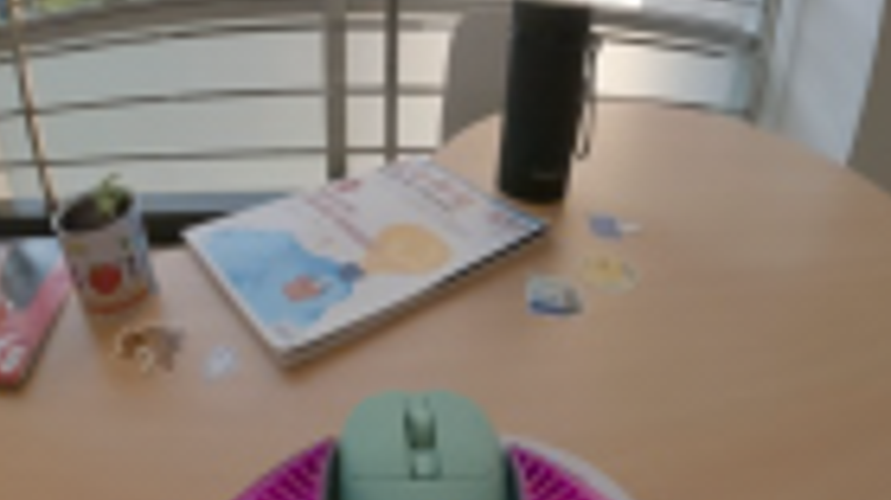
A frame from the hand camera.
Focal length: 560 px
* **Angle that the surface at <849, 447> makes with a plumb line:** 90 deg
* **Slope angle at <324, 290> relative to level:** 1 deg
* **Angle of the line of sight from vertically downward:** 57 deg
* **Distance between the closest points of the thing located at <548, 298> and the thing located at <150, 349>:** 27.6 cm
